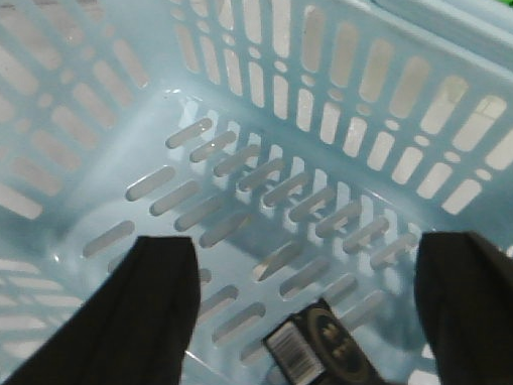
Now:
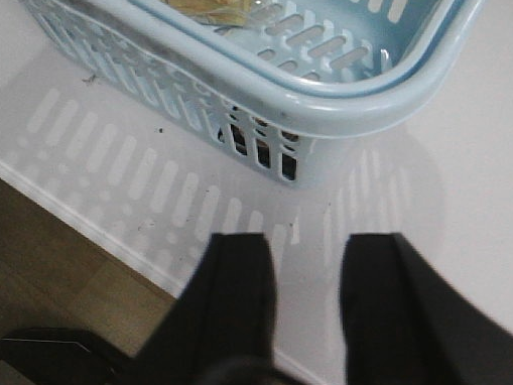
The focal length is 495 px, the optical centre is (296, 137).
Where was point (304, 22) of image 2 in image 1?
[337, 199]
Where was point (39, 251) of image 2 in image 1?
hidden
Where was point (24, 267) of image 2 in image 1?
hidden
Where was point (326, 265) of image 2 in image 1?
out of view
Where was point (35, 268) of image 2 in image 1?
hidden
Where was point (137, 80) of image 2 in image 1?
hidden
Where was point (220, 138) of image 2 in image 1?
out of view
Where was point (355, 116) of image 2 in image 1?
out of view
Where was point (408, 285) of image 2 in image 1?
on the gripper
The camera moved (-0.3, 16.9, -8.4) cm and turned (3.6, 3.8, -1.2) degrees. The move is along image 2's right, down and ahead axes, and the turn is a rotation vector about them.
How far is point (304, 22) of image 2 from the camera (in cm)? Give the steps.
Match in image 1: (337, 199)
Lens distortion: small
Corrected for the turn = (337, 199) rotated by (-3.6, -3.8, 1.2) degrees = (303, 231)
Shift in y = 231 - 22 = 209 px
Pixels from centre = 231 - 137 = 94 px
Depth = (focal length * move down - pixels from centre * move ahead) / shift = (495 * 16.9 - 94 * (-8.4)) / 209 = (8365.5 - (-789.6)) / 209 = 9155.1 / 209 = 43.8 cm
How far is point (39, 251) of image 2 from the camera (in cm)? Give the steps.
Match in image 1: hidden, so can't triangulate
Depth by eye ~ 109.1 cm
